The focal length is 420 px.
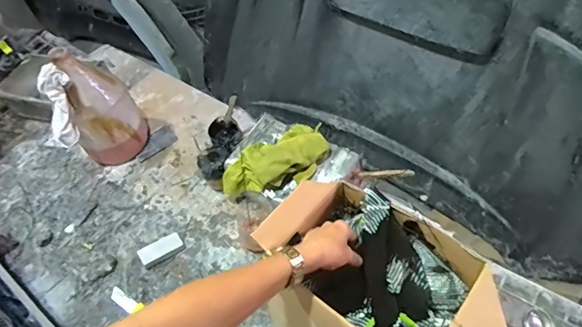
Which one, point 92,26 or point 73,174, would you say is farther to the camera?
point 92,26

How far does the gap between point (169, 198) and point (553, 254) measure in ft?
4.17

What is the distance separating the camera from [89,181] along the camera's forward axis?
103.9cm

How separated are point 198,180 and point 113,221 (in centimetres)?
20.8

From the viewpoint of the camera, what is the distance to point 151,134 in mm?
1115

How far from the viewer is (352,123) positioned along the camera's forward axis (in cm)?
174.8

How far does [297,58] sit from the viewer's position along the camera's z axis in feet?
5.88

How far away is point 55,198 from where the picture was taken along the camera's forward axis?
1.01m

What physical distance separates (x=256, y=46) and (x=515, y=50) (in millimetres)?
1027

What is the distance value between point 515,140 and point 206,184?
1.02 meters

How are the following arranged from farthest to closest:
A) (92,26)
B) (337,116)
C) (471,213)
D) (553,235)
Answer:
1. (92,26)
2. (337,116)
3. (471,213)
4. (553,235)

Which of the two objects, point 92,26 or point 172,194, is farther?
point 92,26

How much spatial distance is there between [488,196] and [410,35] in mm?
637

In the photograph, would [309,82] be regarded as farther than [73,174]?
Yes

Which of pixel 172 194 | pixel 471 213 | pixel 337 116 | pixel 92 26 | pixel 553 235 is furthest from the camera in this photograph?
pixel 92 26

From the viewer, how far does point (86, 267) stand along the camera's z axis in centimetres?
87.5

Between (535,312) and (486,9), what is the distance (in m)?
0.91

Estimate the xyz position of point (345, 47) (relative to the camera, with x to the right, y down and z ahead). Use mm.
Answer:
(212, -449, 1643)

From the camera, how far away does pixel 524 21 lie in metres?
1.22

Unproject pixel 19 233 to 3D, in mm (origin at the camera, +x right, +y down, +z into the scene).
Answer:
(-600, 156, 942)

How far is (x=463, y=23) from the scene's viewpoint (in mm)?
1316

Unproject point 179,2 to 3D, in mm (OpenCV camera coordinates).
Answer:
(-687, -989, 2636)

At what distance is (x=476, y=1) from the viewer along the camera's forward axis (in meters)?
1.26
